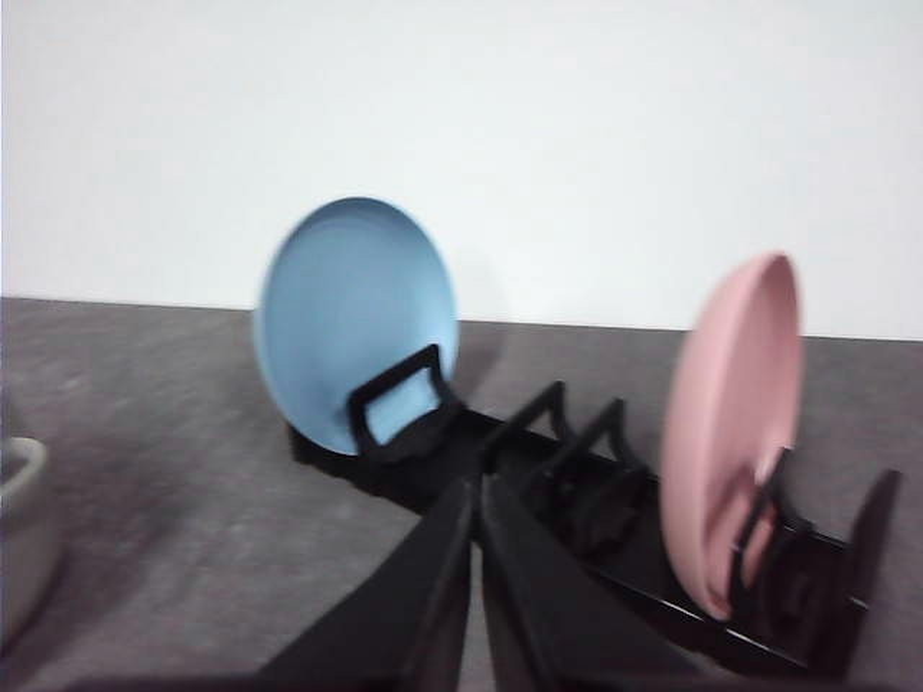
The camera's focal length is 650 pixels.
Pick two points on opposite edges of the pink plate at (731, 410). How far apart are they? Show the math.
Actual span ≈ 17.3 cm
Opposite edges: (695, 599), (764, 254)
Span in pixels = √((764 - 695)² + (599 - 254)²) = 352 px
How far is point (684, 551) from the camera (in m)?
0.304
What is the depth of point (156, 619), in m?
0.391
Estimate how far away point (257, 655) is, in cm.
36.7
